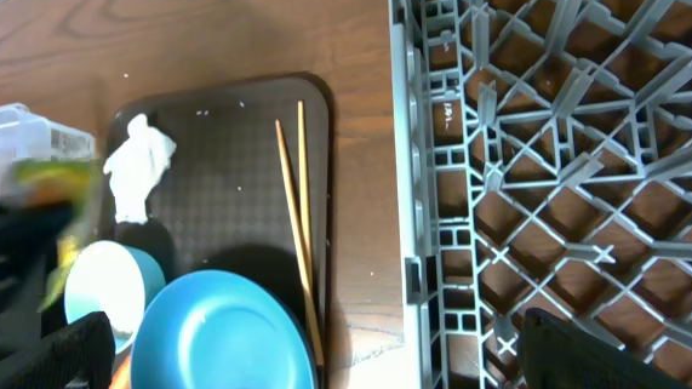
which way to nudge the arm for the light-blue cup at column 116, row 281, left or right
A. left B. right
A
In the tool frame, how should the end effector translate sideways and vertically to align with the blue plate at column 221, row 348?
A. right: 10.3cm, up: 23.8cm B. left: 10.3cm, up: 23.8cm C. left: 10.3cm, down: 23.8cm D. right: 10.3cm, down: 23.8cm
C
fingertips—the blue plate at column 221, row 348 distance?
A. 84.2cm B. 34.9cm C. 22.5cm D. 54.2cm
B
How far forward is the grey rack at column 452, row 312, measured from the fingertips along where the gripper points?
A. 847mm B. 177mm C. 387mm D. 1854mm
B
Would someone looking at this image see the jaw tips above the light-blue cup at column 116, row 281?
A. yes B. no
B
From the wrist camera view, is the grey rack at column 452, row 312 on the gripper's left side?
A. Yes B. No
B
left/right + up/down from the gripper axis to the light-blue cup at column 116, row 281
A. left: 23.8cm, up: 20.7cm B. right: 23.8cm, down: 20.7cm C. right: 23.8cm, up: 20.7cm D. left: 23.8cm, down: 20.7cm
D
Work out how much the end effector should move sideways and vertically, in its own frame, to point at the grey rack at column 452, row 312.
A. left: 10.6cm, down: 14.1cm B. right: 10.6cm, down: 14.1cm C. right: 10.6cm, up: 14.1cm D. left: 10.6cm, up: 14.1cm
B
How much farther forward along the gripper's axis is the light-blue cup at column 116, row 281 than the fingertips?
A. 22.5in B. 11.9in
B
